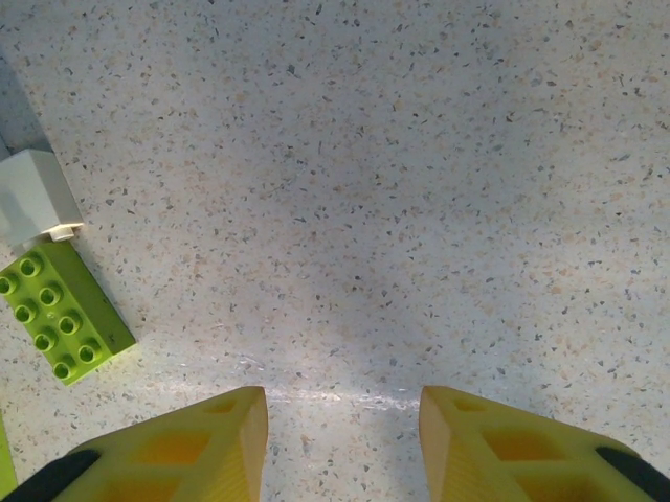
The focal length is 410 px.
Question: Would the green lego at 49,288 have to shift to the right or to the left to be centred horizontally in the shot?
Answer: right

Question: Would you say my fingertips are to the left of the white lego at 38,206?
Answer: No.

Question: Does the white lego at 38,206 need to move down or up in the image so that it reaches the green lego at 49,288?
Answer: down

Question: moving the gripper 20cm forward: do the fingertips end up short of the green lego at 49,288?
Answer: No.

